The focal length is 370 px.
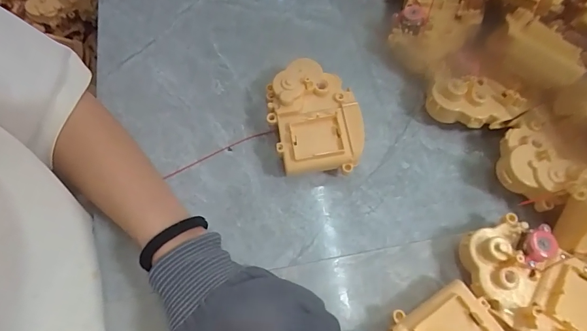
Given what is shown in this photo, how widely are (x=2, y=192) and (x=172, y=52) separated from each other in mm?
202

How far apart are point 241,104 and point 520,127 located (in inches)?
9.26

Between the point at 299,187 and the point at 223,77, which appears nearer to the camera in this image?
the point at 299,187

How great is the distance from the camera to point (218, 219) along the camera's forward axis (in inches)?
12.05

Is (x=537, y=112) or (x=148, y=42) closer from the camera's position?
(x=537, y=112)

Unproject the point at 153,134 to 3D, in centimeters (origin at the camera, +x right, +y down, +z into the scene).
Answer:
(-12.7, -2.8, 33.6)

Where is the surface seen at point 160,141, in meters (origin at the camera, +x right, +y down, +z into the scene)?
(-0.120, -0.021, 0.334)

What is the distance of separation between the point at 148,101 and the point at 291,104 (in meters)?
0.145

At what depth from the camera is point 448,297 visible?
0.814 feet

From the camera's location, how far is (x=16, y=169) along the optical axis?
0.769ft

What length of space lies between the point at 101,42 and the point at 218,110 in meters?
0.145

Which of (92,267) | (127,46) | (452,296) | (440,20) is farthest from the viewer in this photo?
(127,46)

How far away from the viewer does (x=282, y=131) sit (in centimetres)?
30.2

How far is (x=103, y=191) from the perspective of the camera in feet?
0.876

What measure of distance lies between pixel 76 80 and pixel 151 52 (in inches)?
3.56

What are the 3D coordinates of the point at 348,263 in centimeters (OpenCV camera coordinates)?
(4.3, 7.7, 29.0)

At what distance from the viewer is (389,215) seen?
11.92 inches

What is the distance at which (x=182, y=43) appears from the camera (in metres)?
0.369

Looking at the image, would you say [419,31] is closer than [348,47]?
Yes

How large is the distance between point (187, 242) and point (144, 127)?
0.135 metres

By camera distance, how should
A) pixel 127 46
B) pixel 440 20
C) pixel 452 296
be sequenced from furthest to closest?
1. pixel 127 46
2. pixel 440 20
3. pixel 452 296

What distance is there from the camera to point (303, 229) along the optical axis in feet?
0.989

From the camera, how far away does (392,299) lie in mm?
277
